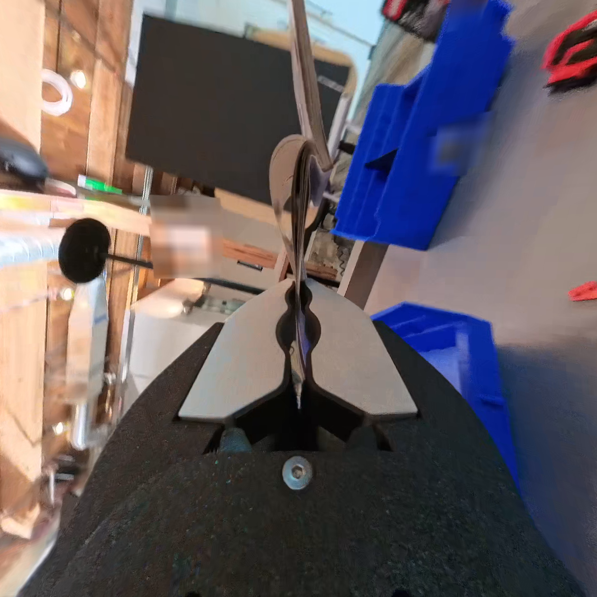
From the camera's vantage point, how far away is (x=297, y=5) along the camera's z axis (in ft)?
0.28

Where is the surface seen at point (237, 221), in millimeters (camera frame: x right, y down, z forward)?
(-1197, -1494, 4884)

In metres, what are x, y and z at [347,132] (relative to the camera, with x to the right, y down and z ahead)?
(0.784, -2.655, 4.009)

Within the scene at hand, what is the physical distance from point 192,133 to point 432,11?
0.51m

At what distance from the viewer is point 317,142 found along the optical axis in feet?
0.32

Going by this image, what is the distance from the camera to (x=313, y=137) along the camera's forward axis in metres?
0.10

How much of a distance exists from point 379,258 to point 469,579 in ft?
1.72

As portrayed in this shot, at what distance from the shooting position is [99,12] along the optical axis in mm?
2989

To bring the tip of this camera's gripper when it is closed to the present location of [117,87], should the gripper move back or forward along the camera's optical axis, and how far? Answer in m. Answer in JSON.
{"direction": "forward", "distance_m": 3.101}

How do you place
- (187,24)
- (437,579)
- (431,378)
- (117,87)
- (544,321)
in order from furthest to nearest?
(117,87), (187,24), (544,321), (431,378), (437,579)

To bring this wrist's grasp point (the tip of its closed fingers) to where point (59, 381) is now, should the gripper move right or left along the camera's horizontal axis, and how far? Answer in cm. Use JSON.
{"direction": "left", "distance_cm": 330.7}

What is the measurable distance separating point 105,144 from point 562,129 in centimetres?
467.4

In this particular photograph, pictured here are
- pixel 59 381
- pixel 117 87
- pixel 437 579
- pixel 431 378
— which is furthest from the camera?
pixel 59 381

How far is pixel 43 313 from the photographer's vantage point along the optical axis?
9.246ft

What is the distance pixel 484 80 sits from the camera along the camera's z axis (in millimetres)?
313

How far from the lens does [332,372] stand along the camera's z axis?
0.247 feet

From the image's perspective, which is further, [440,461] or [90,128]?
[90,128]

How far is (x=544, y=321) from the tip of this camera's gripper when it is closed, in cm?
21.6

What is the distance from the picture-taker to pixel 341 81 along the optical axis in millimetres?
483

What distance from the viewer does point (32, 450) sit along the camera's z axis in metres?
3.19

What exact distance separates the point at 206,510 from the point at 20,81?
145.96 inches

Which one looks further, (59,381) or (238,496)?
(59,381)

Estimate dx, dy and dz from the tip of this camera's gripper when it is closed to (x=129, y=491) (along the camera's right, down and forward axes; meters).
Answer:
(-0.034, 0.048, -0.094)

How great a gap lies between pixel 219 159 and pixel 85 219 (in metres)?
1.34

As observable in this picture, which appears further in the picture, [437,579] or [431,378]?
[431,378]

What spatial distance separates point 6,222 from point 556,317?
3.75 metres

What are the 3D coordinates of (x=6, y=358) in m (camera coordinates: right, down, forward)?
(-3.276, 0.679, 2.812)
